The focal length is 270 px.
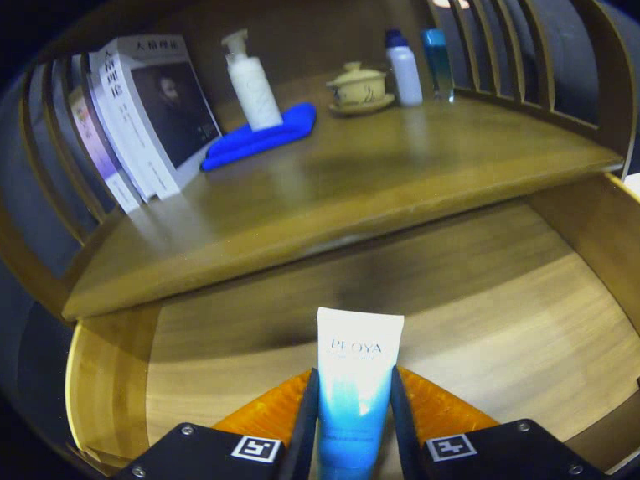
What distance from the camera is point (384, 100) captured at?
0.29 meters

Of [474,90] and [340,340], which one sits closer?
[340,340]

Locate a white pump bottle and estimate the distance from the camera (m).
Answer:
(251, 82), 0.278 m

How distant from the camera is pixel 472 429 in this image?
0.196ft

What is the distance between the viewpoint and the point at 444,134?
19.9 centimetres

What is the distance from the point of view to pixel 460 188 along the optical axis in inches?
5.07

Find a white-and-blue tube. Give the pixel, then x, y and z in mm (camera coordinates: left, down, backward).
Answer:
(353, 394), at (-14, 86, -114)

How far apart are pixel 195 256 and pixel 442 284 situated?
0.20 m

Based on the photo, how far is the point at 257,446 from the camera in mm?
58

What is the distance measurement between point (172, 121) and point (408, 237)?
0.32 m

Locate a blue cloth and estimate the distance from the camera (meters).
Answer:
[261, 136], 0.283 meters

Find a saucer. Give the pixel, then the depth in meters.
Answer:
(363, 109), 0.291 meters

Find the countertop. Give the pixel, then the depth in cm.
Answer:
(346, 188), 16.2 cm

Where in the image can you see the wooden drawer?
(613, 263)

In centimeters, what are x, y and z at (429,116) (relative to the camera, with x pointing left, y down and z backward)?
(-11.3, -15.6, -25.2)

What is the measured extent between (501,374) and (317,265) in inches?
8.26

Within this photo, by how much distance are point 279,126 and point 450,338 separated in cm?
29.0

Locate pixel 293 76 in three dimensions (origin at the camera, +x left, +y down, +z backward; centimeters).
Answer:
(5.0, -29.3, -35.5)

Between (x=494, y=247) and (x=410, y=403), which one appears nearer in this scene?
(x=410, y=403)

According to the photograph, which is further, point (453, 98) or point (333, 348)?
point (453, 98)

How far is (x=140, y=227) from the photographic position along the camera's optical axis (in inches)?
9.34

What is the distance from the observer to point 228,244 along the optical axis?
0.15 m

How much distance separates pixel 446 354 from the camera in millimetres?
168
